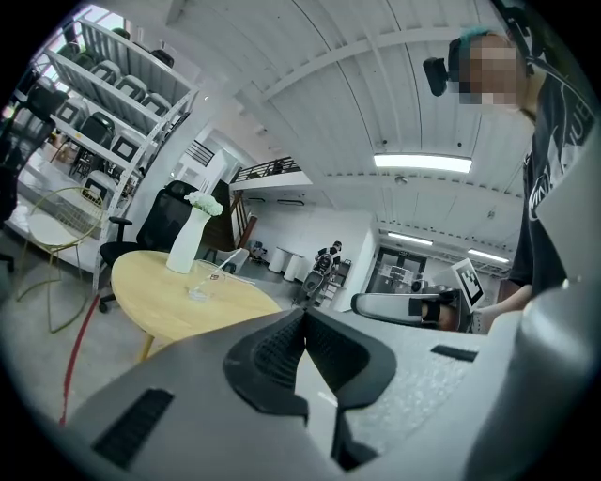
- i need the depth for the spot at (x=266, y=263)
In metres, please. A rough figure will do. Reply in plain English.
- In this image, the depth of the spot at (x=266, y=263) is roughly 4.6 m.
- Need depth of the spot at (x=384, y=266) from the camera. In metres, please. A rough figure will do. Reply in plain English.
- The range from the camera to the spot at (x=384, y=266) is 5.0 m.
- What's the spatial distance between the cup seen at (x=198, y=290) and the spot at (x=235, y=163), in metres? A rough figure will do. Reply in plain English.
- The cup seen at (x=198, y=290) and the spot at (x=235, y=163) sit about 8.1 m from each other.
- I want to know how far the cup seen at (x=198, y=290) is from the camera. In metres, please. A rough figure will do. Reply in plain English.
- In this image, the depth of the cup seen at (x=198, y=290) is roughly 0.4 m.
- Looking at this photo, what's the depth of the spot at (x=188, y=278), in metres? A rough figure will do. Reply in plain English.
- In camera coordinates, the spot at (x=188, y=278) has a depth of 0.4 m.
